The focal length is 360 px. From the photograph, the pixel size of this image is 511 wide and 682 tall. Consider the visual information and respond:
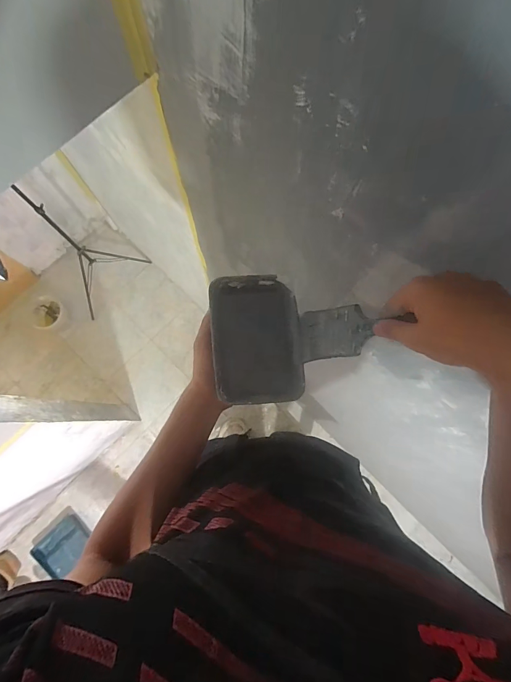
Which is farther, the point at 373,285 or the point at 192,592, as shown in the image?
the point at 373,285

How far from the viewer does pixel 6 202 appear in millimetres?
1850

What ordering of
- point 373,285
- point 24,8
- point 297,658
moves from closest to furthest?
point 297,658 → point 24,8 → point 373,285

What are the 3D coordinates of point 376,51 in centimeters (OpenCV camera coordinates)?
(9.8, -23.5, 29.3)

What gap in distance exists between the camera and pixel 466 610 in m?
0.225

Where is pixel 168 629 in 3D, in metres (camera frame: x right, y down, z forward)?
(-0.051, 0.168, 0.211)

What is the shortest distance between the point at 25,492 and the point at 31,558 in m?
0.778

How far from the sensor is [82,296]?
2255 mm

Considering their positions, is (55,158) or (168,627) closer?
(168,627)

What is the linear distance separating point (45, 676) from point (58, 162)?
7.020 feet

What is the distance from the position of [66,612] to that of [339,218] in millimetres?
491

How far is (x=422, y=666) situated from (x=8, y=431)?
119.5 cm

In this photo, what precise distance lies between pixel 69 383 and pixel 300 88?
2327 millimetres

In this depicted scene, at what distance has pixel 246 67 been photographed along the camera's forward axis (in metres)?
0.416

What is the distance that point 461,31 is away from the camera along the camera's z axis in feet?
0.802

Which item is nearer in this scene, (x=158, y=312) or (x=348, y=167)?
(x=348, y=167)

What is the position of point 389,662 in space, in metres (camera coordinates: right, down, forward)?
(0.070, 0.169, 0.190)

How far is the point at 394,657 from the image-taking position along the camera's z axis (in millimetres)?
192

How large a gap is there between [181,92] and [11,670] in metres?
0.663

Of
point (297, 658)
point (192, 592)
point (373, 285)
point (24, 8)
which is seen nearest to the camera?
point (297, 658)

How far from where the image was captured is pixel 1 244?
197.4 cm

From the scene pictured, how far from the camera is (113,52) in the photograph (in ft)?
1.609

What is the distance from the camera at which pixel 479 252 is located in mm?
395
